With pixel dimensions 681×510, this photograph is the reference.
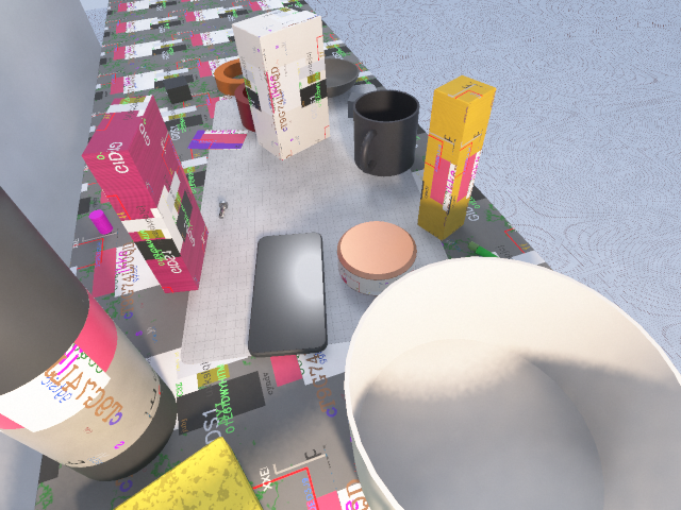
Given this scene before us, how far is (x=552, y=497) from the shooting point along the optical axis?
300 millimetres

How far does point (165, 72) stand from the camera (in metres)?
0.835

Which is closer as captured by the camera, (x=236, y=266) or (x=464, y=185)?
(x=464, y=185)

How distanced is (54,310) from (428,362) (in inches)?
11.40

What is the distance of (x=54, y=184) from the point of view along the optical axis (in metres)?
0.848

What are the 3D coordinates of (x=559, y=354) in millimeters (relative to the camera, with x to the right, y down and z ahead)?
(181, 82, 339)

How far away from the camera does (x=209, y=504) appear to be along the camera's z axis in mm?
283

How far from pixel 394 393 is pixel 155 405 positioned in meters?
0.195

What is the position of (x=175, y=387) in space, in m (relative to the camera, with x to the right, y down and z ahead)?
(-0.152, 0.122, 0.376)

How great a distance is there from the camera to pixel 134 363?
0.964ft

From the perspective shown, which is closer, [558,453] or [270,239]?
[558,453]

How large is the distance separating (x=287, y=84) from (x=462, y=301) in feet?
1.213

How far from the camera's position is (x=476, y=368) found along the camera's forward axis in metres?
0.370

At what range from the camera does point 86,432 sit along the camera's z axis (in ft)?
0.872

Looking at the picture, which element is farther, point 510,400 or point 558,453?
point 510,400

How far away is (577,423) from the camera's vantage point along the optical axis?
33.4cm

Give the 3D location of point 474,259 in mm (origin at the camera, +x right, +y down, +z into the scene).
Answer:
(101, 4, 311)

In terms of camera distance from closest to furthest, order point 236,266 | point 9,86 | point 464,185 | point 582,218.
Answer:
point 464,185 → point 236,266 → point 9,86 → point 582,218

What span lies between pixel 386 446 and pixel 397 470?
0.061 ft

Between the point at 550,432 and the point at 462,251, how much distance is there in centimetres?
20.6

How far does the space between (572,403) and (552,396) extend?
0.052ft

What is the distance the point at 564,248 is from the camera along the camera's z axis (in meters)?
1.616

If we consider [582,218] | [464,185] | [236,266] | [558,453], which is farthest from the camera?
[582,218]
